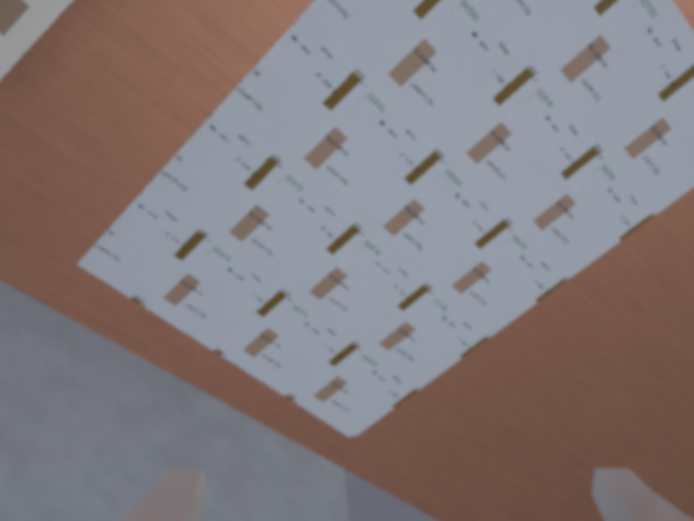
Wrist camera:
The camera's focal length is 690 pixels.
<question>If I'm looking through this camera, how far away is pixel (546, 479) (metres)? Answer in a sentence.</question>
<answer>The camera sees pixel (546, 479) at a depth of 0.501 metres.</answer>
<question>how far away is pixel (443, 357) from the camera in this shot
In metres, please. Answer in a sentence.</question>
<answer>Pixel (443, 357) appears at a camera distance of 0.428 metres.</answer>
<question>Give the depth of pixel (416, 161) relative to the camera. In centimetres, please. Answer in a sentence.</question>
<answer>From the lens, pixel (416, 161) is about 35.4 centimetres away.</answer>
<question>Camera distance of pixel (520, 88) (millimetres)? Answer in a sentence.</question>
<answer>Pixel (520, 88) sits 337 millimetres from the camera.</answer>
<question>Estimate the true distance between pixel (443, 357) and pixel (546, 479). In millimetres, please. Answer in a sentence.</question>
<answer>As the crow flies, pixel (443, 357) to pixel (546, 479) is 151 millimetres.</answer>
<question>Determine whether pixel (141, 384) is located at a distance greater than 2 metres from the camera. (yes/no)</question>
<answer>no</answer>
